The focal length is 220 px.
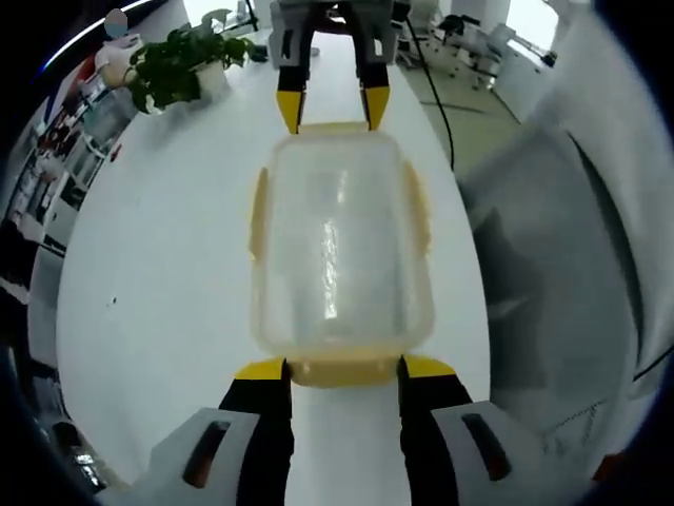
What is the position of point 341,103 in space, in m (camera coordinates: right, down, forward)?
(-0.002, -0.295, 0.370)

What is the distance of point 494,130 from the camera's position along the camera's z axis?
1417 millimetres

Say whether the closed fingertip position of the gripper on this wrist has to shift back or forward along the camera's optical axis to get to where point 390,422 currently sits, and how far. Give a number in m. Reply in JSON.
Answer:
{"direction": "forward", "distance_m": 0.061}

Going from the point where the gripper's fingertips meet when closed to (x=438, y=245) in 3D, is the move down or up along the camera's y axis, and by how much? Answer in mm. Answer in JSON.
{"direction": "up", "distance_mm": 61}

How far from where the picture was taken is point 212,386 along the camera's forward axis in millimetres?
204

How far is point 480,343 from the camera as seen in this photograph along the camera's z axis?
20.9cm

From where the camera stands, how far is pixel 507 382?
7.44 inches

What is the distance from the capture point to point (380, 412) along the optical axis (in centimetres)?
19.1

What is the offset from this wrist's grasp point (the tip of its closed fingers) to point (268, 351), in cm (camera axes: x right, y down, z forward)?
(-7.8, 5.5, 9.2)

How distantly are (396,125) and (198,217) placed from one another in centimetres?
36.1

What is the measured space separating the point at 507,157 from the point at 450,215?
116 mm

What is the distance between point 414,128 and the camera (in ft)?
1.10

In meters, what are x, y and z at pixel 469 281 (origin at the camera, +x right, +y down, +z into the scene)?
(0.152, 0.034, 0.236)

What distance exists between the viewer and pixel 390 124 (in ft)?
1.11

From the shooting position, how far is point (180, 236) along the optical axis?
0.28m

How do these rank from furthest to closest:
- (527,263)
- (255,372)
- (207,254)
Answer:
(207,254) > (527,263) > (255,372)

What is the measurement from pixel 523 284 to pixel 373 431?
9.63 inches

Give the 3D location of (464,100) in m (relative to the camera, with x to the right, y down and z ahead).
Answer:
(1.200, -1.501, 1.563)

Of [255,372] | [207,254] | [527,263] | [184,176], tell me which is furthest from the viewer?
[184,176]

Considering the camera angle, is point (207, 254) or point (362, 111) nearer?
point (207, 254)

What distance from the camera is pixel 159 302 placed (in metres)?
0.24

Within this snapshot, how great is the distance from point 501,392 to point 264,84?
2.568ft

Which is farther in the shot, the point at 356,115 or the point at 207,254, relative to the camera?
the point at 356,115

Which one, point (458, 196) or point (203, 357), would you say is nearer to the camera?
point (203, 357)

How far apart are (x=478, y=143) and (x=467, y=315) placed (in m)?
1.71

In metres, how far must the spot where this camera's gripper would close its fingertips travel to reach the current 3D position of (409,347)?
0.12

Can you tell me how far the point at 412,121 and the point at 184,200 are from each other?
426 millimetres
